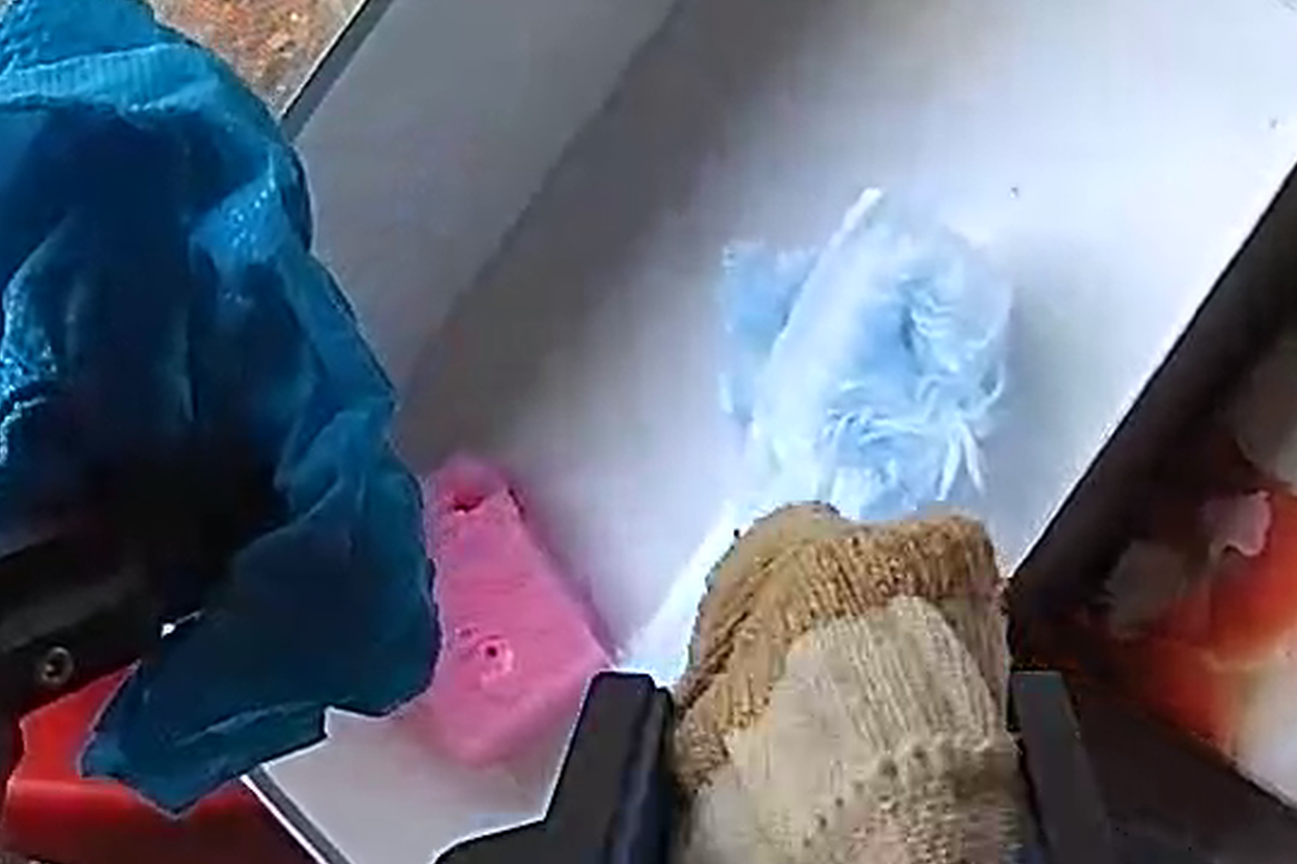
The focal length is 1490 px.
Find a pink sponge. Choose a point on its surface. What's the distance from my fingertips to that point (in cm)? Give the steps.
Where the fingertips would meet: pixel (839, 745), depth ≈ 12.9 cm
Pink sponge: pixel (523, 651), depth ≈ 35.7 cm
Ahead = object depth − fingertip depth = 35.7 − 12.9 = 22.8 cm
Right of the fingertips ≈ -7.6 cm
Down from the fingertips ≈ 4.1 cm
Total distance = √(ahead² + right² + down²) = √(22.8² + (-7.6)² + 4.1²) = 24.4 cm
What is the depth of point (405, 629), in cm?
17.7
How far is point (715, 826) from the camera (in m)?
0.108
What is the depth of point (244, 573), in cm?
16.1
